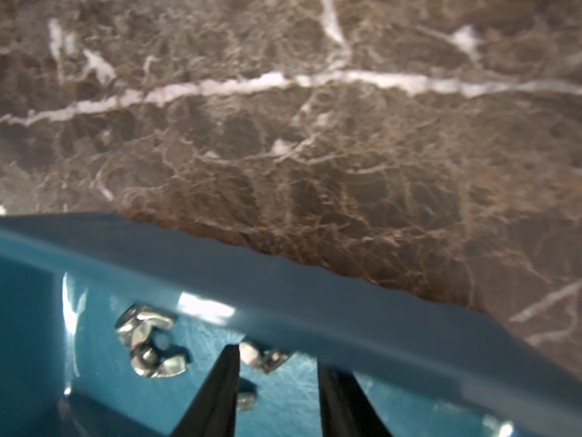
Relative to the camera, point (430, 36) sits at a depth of 90mm.
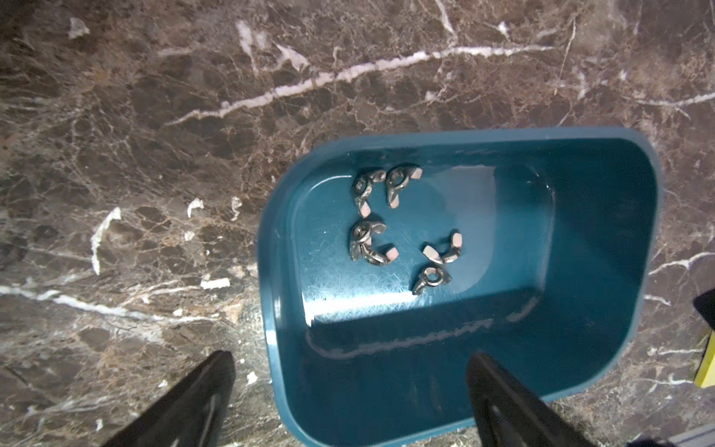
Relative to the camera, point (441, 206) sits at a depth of 192mm.
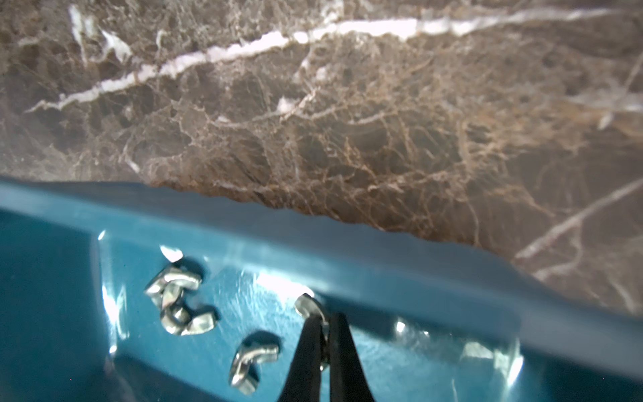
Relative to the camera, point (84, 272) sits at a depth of 123mm.
